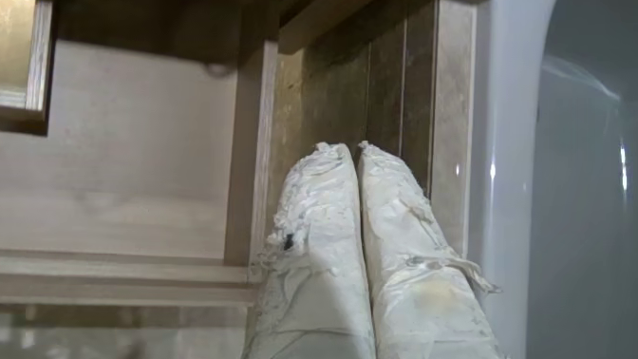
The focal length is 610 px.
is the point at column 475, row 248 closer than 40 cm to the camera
Nope
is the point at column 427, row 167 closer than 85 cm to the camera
Yep
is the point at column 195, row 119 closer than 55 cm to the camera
Nope
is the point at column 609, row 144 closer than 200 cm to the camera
Yep
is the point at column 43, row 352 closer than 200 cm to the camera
Yep
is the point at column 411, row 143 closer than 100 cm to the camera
Yep
